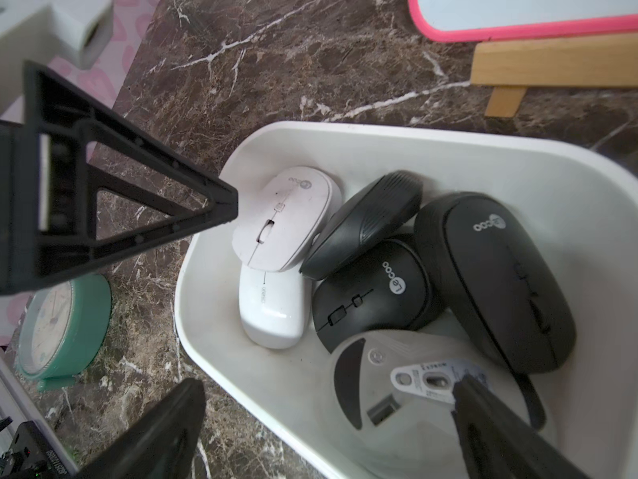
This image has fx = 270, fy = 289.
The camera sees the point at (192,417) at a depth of 0.089 m.
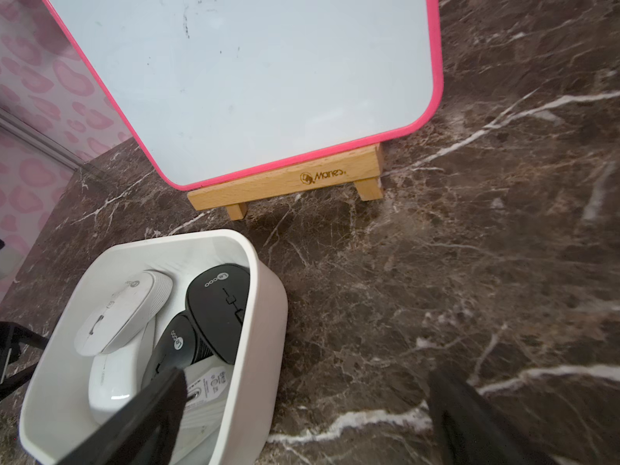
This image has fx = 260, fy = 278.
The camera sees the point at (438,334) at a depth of 0.170 m.
